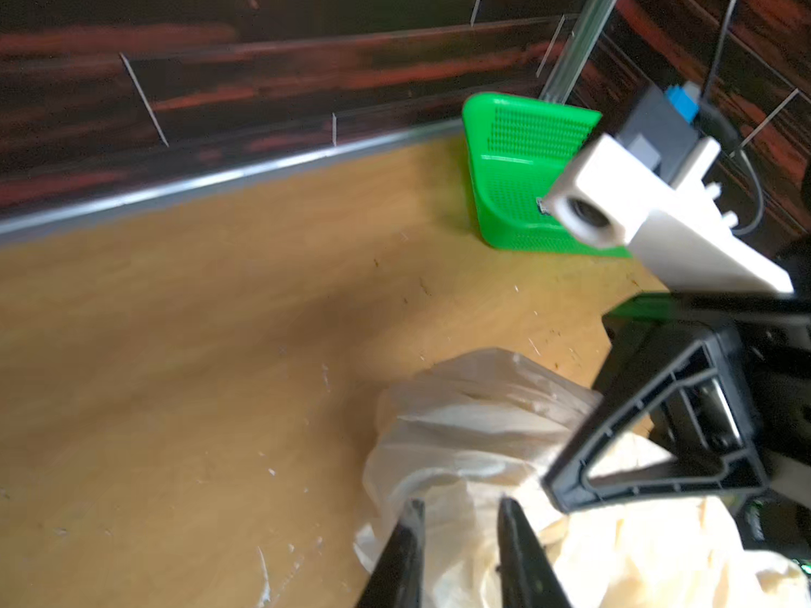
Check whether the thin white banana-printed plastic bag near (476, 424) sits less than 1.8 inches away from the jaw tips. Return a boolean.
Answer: false
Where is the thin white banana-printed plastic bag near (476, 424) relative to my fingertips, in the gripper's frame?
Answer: 0.4 inches to the right, 1.1 inches down and 2.4 inches forward
